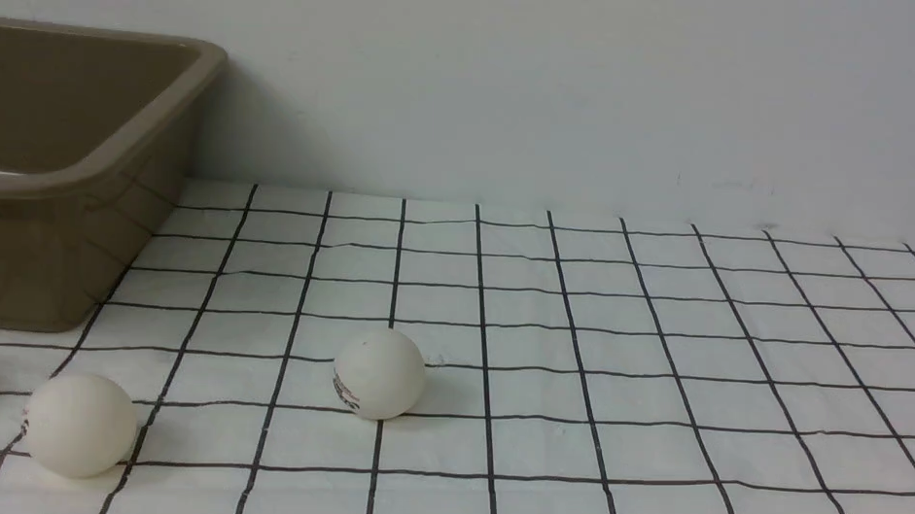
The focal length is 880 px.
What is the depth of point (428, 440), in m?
0.379
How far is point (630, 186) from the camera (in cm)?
57.7
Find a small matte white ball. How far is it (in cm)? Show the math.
Position in the image: (81, 411)
Opposite edges: (80, 374), (80, 477)
Span in the image = 477 - 374 = 103 px
Actual span ≈ 3.9 cm
Distance from the camera = focal length × actual span / span in the image = 880 × 3.9 / 103 = 33.3 cm
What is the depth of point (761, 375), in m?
0.445
